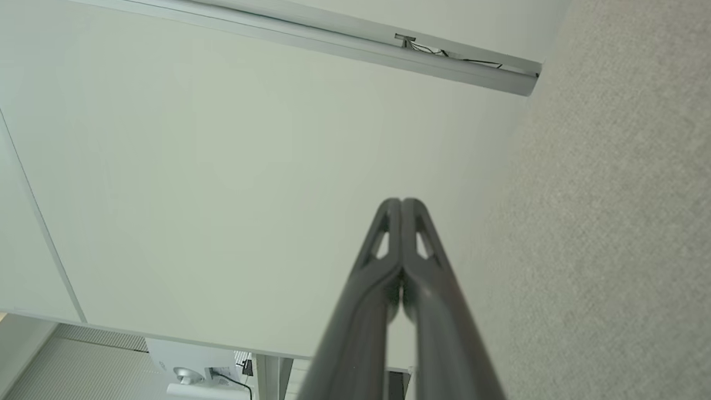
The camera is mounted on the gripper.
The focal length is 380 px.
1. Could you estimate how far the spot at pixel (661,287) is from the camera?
Approximately 157 mm.
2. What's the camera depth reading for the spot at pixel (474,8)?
Approximately 579 mm.
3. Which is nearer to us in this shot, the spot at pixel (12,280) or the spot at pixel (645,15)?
The spot at pixel (645,15).
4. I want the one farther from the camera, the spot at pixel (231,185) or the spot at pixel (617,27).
The spot at pixel (231,185).
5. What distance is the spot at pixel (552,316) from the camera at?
Approximately 242 mm.
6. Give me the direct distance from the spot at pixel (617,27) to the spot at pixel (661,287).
Approximately 174 mm.
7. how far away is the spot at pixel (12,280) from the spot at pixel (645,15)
Approximately 1499 mm.
